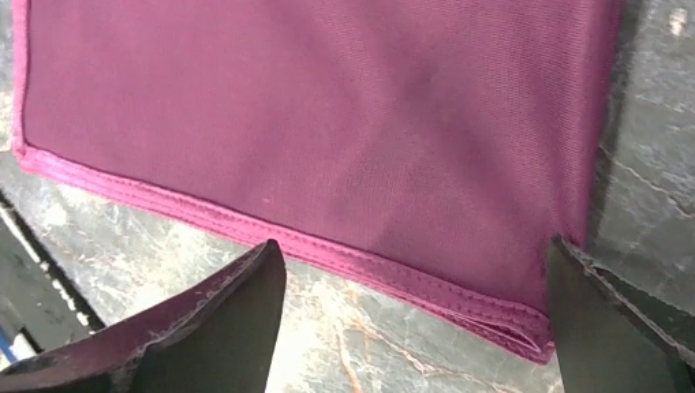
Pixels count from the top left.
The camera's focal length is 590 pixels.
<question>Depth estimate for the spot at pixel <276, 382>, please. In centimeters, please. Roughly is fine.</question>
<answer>The camera is 22cm from the spot at pixel <276, 382>.</answer>
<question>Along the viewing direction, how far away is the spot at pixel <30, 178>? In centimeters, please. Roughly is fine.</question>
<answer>That's 28cm.</answer>
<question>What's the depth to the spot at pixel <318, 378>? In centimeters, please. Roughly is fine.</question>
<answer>20cm, roughly.</answer>
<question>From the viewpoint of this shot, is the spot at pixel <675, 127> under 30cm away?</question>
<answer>yes</answer>
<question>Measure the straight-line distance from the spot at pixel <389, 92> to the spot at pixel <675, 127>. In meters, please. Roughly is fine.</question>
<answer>That's roughly 0.08m.</answer>
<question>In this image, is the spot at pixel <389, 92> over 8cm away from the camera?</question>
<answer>yes</answer>
